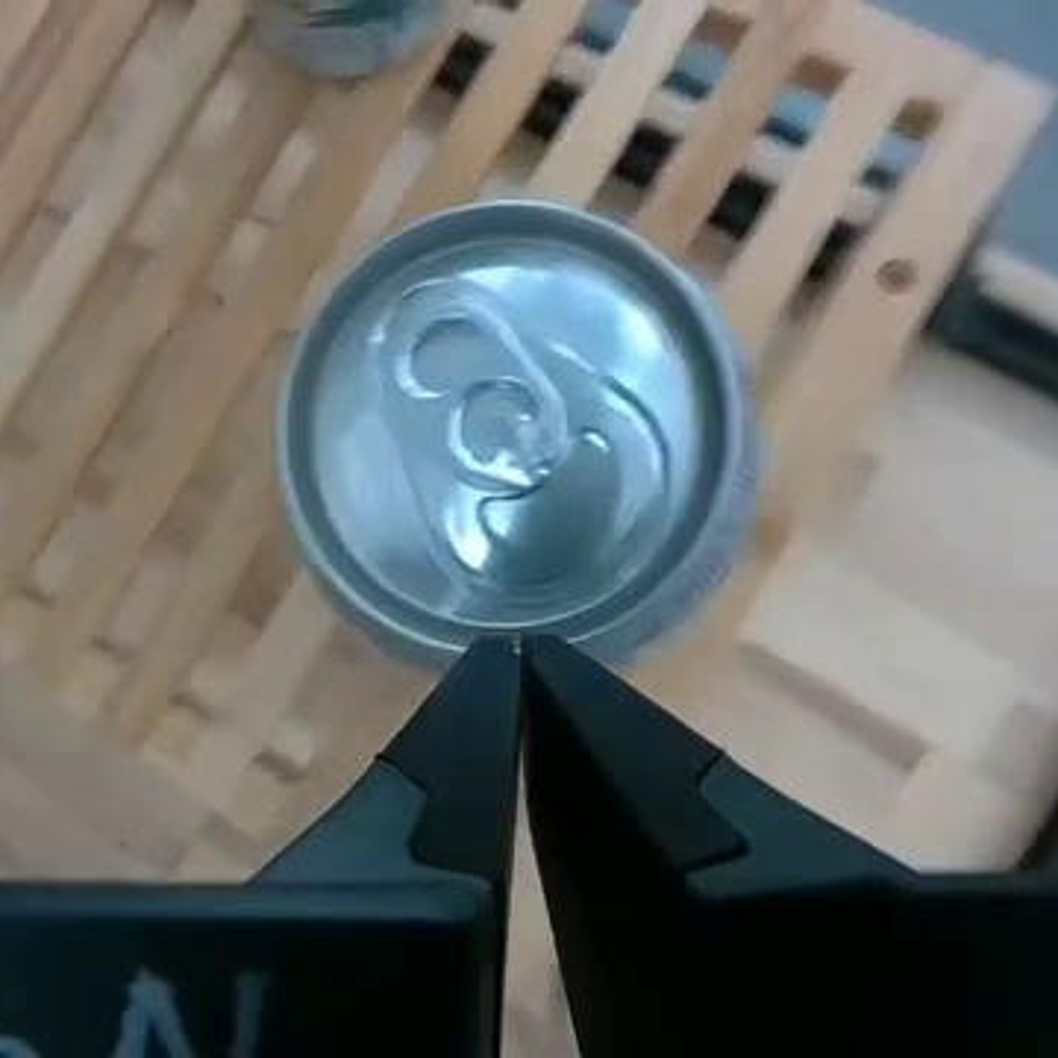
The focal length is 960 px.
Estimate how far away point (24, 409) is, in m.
0.260
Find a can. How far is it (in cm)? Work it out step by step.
Location: (524, 439)
Edge pixels: (279, 438), (755, 429)
Span in the image = √((755 - 279)² + (438 - 429)²) = 476 px
Physical span ≈ 6.1 cm
Distance = focal length · physical span / span in the image = 960 · 6.1 / 476 = 12.3 cm
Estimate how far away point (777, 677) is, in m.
0.379
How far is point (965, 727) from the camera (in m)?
0.366
